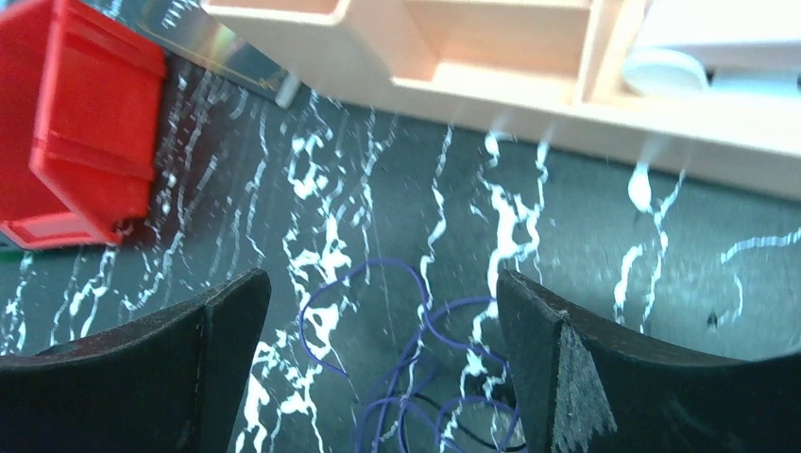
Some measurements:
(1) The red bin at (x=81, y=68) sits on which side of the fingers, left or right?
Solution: left
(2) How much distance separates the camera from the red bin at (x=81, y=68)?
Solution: about 10.9 inches
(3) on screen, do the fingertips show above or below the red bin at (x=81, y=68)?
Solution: below
